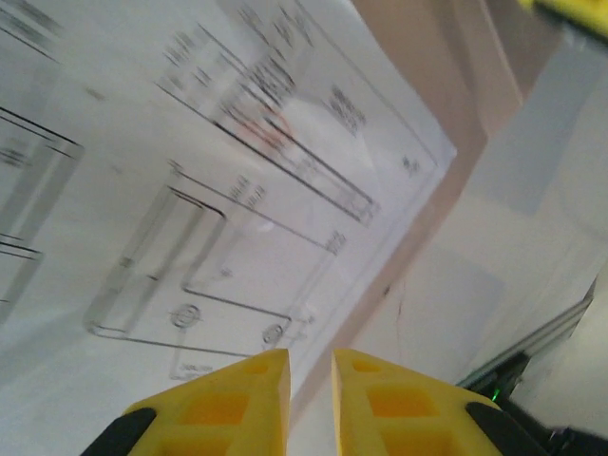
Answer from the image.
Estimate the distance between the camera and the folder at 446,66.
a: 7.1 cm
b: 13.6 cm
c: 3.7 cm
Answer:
b
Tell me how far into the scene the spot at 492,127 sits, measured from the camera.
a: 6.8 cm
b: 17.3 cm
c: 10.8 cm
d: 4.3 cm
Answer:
b
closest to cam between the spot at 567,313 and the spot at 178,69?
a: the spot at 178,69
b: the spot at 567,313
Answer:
a
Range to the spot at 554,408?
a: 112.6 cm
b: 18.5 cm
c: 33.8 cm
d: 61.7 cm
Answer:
d
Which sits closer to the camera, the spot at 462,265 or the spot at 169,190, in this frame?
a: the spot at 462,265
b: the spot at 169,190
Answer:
b
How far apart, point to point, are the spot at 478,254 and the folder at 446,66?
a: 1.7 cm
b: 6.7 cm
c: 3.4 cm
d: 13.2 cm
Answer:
d
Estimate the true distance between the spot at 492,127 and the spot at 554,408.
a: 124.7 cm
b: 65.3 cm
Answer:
b
